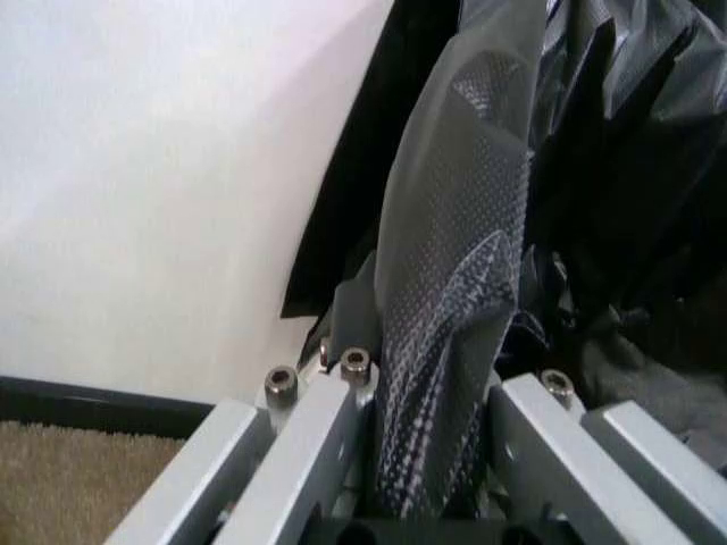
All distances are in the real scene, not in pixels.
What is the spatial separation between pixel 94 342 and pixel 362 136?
28.3cm

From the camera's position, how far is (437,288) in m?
0.091

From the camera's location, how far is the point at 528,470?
0.074 metres

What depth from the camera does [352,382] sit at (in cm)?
9.4

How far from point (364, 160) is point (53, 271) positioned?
0.253 metres

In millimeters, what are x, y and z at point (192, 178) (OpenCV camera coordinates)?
(-125, -54, 273)

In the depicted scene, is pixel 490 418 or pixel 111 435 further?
pixel 111 435

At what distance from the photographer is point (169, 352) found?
0.366 meters

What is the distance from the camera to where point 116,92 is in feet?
0.758

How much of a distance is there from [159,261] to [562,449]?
0.316 metres

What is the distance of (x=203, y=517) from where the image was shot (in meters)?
0.066

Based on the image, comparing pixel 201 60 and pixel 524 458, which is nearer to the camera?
pixel 524 458

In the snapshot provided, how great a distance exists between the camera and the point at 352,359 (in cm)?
9.8

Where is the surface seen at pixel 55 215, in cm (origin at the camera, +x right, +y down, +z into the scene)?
(-22.1, -3.3, 26.4)

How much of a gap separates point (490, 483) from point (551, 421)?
0.082 ft

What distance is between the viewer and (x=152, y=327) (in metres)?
0.343

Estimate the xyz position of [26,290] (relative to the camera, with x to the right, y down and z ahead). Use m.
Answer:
(-0.267, 0.008, 0.292)

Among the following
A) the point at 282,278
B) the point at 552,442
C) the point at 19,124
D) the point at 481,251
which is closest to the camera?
the point at 552,442

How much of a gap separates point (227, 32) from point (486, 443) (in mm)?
230

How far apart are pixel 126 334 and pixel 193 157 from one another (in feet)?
0.533

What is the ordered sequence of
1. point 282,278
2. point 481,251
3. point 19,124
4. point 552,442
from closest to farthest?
point 552,442 → point 481,251 → point 19,124 → point 282,278

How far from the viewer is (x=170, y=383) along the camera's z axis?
39.2 cm
